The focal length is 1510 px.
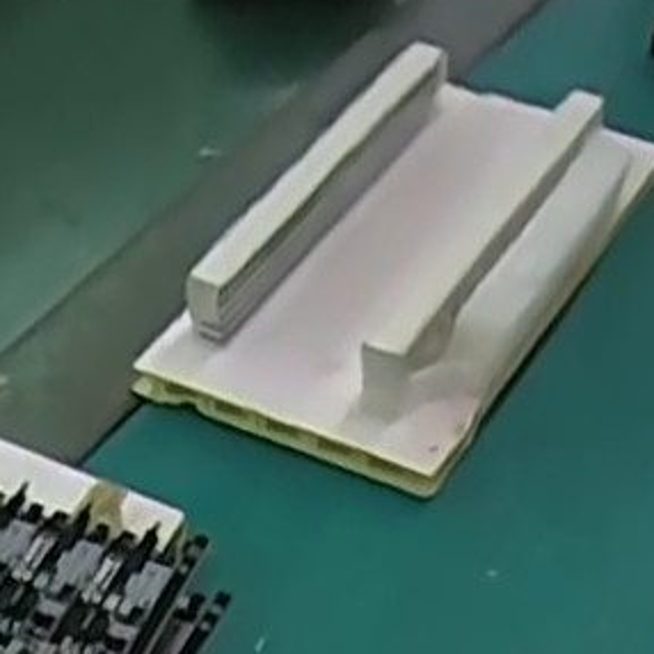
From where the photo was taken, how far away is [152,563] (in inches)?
12.12

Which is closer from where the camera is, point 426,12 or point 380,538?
point 380,538

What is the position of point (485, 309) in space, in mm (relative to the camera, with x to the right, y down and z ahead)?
(42, -4, 398)

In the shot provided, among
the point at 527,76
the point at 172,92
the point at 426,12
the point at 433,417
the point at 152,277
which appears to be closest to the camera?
the point at 433,417

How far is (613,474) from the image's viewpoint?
40.9cm

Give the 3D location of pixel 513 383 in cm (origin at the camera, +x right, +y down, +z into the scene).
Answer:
(5.4, 1.6, 43.5)

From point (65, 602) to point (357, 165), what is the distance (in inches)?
8.00

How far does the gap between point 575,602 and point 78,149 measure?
257mm

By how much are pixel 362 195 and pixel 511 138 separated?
0.06m

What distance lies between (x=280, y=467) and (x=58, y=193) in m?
0.17

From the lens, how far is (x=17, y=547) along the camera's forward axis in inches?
12.25

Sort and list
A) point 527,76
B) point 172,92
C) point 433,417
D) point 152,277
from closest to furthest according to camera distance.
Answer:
point 433,417, point 152,277, point 172,92, point 527,76

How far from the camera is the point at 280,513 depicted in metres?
0.39

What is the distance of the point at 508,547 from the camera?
1.248 feet

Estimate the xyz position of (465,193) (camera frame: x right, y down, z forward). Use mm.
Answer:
(43, -41, 466)

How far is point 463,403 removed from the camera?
1.328 ft

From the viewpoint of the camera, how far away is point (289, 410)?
1.327 ft

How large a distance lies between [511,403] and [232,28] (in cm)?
26.8

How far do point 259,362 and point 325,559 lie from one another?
0.07 metres

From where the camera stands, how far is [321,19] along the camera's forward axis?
618 mm

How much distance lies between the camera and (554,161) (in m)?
0.45

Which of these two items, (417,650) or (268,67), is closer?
(417,650)

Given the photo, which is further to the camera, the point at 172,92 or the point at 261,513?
the point at 172,92
